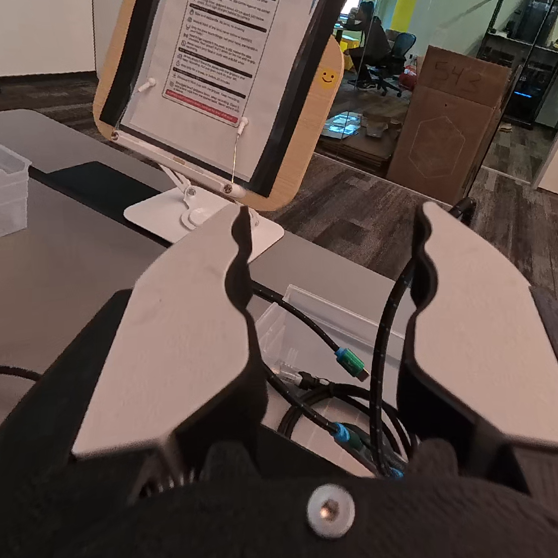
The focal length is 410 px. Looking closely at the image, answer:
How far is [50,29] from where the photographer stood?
3049 millimetres

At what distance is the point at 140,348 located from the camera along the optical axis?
0.084 metres

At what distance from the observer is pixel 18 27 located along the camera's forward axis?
2.883m

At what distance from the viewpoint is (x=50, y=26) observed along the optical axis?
119.77 inches

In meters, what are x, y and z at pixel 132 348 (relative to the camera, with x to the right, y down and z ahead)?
(-0.026, 0.012, 0.084)

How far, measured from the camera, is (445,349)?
7.4cm

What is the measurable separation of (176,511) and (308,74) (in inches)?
19.34

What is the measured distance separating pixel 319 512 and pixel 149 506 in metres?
0.021

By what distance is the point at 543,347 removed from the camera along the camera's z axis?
7.2 cm

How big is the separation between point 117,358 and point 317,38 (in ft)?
1.566

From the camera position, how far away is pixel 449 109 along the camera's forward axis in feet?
7.837

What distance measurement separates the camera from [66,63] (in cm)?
327.1

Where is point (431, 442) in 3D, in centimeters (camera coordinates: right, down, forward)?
(2.4, 2.4, 6.2)

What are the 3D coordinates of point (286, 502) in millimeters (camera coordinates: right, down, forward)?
(2, 27, 55)

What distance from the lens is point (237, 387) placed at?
0.075m
